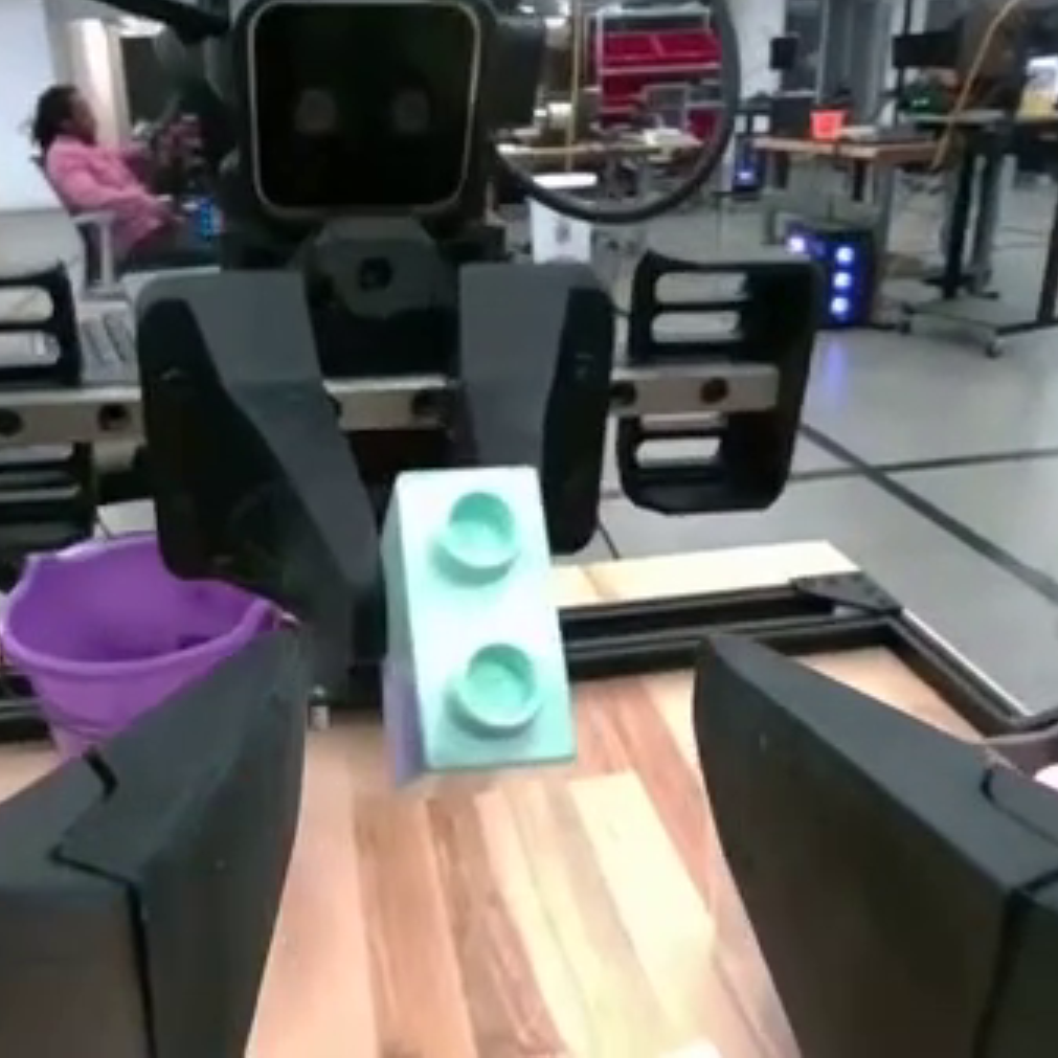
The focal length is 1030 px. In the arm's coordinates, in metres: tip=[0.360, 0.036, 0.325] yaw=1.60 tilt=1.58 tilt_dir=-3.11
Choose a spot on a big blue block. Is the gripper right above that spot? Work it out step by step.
Big blue block: pixel (481, 714)
Where the gripper would land: (509, 669)
Error right in the image ≈ -0.003 m
Error up in the image ≈ -0.009 m
Image right, in the arm's axes = (cos(yaw), sin(yaw)) = (cos(1.60), sin(1.60)) = (-0.029, 1.000)
Image up, in the arm's axes = (-sin(yaw), cos(yaw)) = (-1.000, -0.029)
Move = error right × image right + error up × image up = -0.003 × (-0.029, 1.000) + (-0.009) × (-1.000, -0.029) = (0.009, -0.003) m
Goal = tip + move = (0.360, 0.036) + (0.009, -0.003) = (0.369, 0.033) m
Length of the move = √(0.009² + (-0.003)²) = 0.009 m
Lined up (within 0.02 m)? 0.009 < 0.02, so yes
